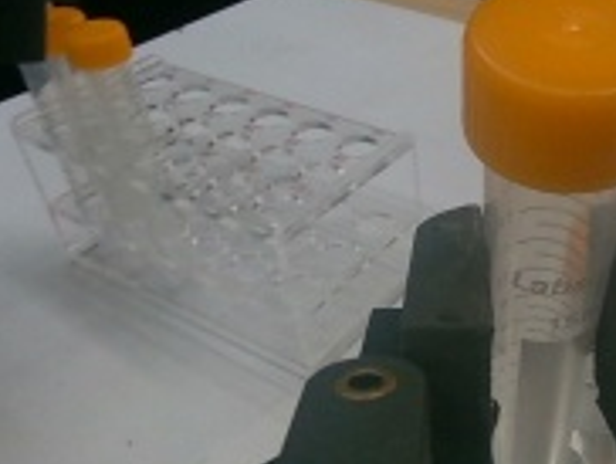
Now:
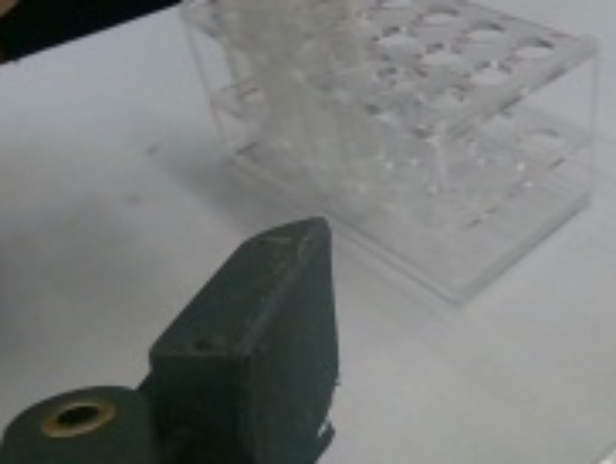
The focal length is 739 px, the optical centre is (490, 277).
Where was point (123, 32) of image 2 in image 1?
out of view
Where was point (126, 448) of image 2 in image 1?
on the gripper
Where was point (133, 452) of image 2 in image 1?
on the gripper
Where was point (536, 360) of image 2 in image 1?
hidden
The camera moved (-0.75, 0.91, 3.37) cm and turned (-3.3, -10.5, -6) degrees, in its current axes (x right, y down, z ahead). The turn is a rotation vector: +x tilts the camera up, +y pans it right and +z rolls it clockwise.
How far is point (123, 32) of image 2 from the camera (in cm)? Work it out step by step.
Same point in image 1: out of view, so can't triangulate
Depth by eye ≈ 45.5 cm
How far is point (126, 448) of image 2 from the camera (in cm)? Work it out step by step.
Same point in image 1: it moves with the camera, so can't triangulate
Depth by eye ≈ 6.4 cm
